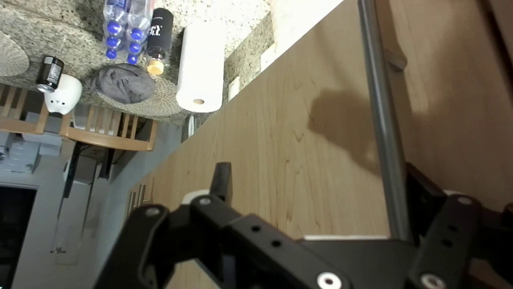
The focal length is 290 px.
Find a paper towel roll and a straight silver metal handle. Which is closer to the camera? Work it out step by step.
Paper towel roll: at (202, 62), depth ≈ 101.0 cm
Straight silver metal handle: at (392, 163), depth ≈ 13.5 cm
Depths: 13.5 < 101.0
Answer: straight silver metal handle
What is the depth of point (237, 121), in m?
0.378
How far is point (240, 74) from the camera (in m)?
1.116
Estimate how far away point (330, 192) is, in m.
0.218
